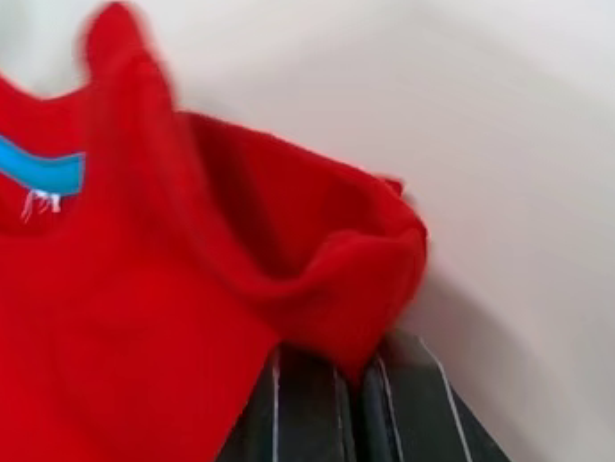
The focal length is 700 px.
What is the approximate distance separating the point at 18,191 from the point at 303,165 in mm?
116

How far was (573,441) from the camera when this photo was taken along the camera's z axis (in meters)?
0.107

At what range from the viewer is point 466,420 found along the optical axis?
0.069 metres

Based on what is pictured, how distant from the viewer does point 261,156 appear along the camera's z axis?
0.107 m

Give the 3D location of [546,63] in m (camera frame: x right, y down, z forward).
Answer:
(0.045, -0.032, 0.133)

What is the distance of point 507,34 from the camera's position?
0.142 metres

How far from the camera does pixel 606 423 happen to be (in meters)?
0.105

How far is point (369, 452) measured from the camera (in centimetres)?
6.8

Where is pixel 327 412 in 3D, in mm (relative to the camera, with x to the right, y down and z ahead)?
(2, 18, 69)

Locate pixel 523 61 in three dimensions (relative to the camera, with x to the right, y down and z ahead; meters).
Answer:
(0.042, -0.033, 0.137)

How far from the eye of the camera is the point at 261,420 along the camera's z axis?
6.9 centimetres

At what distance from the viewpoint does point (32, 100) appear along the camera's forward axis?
196 millimetres

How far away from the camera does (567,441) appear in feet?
0.353
